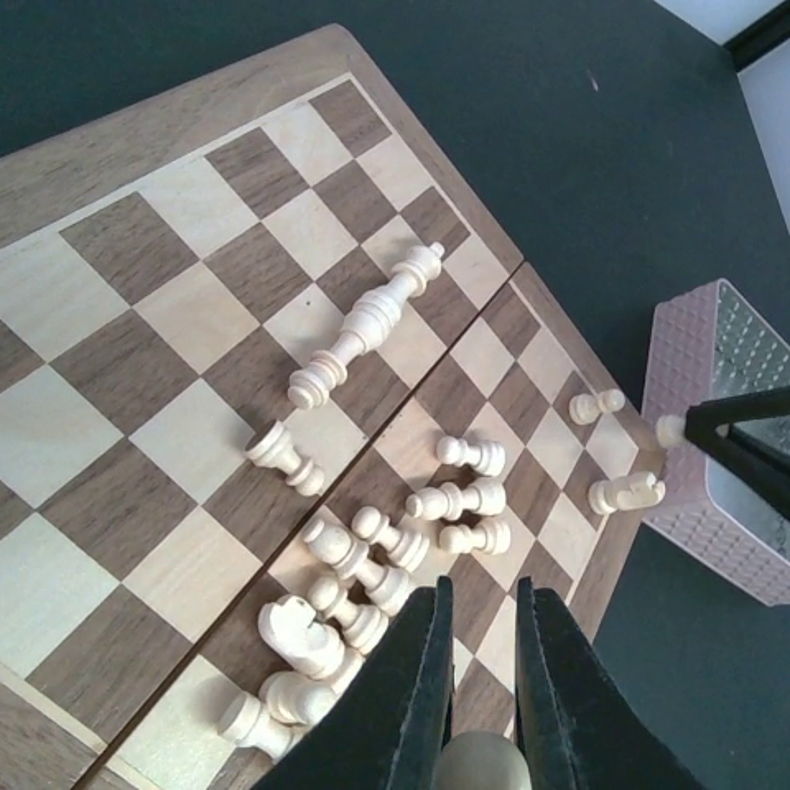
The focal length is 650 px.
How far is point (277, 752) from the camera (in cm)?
18.9
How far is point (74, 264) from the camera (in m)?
0.20
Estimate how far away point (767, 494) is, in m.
0.27
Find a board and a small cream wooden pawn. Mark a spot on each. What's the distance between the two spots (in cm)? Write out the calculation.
Board: pixel (130, 338), depth: about 20.2 cm
Small cream wooden pawn: pixel (270, 451), depth: about 20.8 cm
Difference across the image: about 5.5 cm
Depth difference = 20.8 - 20.2 = 0.6 cm
Distance = sqrt(difference across the image^2 + depth difference^2) = sqrt(5.5^2 + 0.6^2) = 5.5 cm
